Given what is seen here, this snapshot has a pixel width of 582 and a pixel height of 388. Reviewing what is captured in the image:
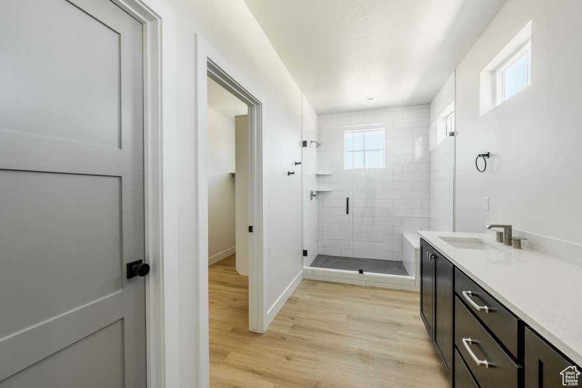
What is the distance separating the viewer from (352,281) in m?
3.25

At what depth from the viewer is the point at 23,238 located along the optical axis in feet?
2.22

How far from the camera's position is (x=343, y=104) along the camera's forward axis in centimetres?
376

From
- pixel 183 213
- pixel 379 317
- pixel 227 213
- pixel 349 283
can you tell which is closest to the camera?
pixel 183 213

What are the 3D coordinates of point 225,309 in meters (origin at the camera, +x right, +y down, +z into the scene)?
(-0.69, 1.21, 2.55)

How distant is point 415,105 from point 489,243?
2707mm

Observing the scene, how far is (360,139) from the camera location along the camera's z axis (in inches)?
141

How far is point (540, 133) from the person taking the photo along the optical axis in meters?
1.44

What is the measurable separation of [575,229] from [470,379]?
0.91m

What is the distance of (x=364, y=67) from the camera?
8.85 feet

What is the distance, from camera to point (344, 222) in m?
3.64

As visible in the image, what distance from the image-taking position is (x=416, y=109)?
3791 millimetres

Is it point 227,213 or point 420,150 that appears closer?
point 420,150

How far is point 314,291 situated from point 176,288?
2218mm

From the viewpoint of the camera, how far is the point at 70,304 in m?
0.79

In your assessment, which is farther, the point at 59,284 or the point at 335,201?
the point at 335,201

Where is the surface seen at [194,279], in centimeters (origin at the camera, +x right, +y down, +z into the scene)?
(-51, 45, 129)

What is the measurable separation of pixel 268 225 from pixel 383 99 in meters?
2.63

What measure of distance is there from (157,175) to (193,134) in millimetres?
334

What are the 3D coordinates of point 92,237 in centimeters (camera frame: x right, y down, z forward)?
(-70, 15, 85)

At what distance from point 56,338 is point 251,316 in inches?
62.5

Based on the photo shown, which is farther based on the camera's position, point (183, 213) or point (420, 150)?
point (420, 150)

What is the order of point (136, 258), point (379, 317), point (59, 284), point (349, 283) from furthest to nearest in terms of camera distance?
point (349, 283) → point (379, 317) → point (136, 258) → point (59, 284)
